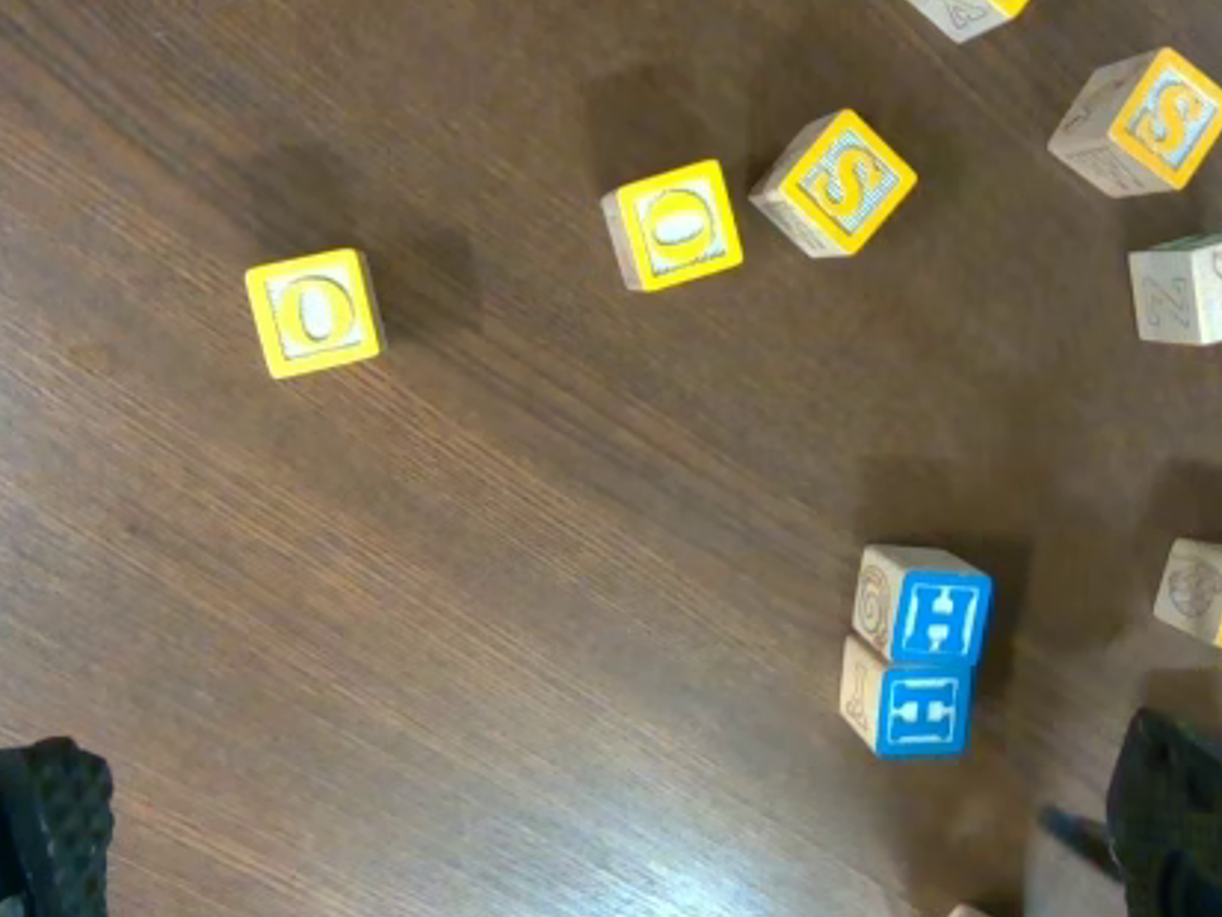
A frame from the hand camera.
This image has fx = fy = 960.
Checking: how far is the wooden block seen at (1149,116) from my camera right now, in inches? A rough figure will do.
11
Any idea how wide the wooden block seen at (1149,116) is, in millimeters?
42
